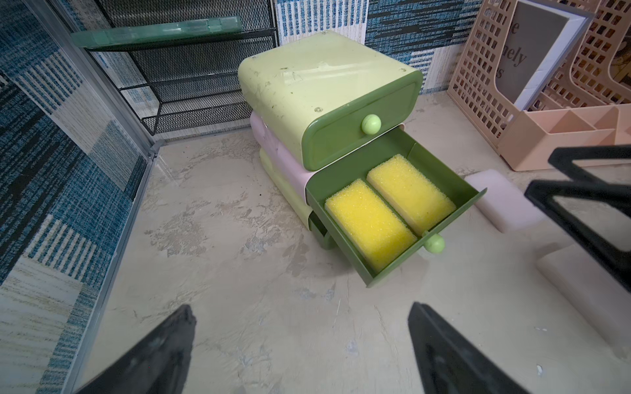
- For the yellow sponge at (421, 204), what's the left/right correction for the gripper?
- 17.0 centimetres to the right
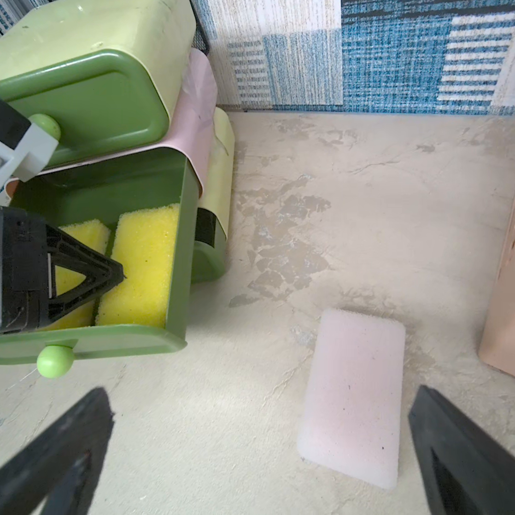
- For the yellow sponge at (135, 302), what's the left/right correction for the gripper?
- 11.0 centimetres to the left
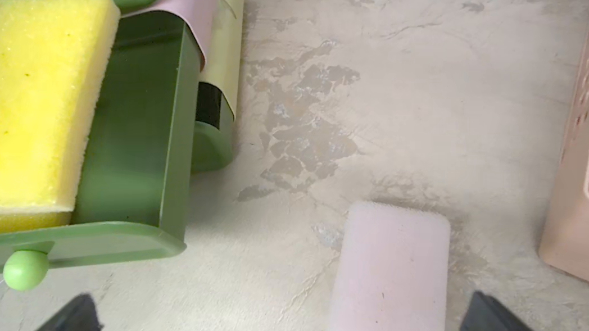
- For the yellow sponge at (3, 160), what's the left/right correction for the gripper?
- 13.2 centimetres to the left
